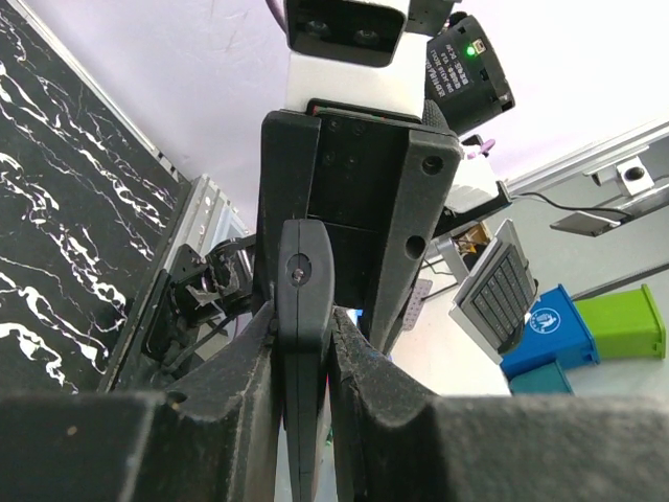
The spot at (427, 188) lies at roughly 0.178 m from the camera.
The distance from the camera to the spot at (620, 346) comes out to 2.339 m.
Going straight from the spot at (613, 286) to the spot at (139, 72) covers 2.703 m.
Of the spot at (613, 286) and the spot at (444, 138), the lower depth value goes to the spot at (444, 138).
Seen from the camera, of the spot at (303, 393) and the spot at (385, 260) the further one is the spot at (385, 260).
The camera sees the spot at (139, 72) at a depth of 0.671 m.
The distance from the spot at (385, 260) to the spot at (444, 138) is 0.053 m.
